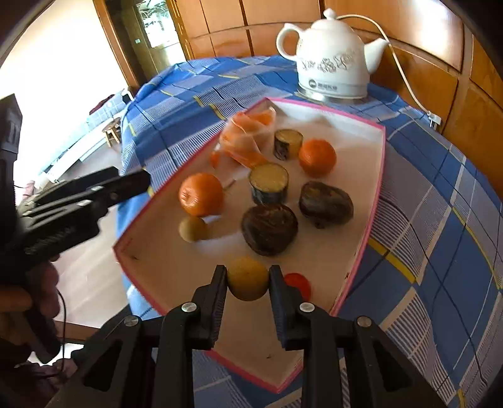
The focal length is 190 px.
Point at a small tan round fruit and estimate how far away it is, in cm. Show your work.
Pixel: (247, 275)
Edge pixels: (247, 256), (247, 301)
Span in pixels = 301 - 256 = 45 px
Physical span ≈ 2.6 cm
Depth = focal length · physical span / span in pixels = 190 · 2.6 / 45 = 11.0 cm
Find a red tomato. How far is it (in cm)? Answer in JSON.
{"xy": [297, 281], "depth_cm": 12.3}
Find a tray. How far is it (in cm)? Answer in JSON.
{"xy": [166, 268], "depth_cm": 16.5}
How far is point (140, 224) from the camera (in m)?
0.173
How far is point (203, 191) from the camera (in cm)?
16.0
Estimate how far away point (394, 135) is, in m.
0.211
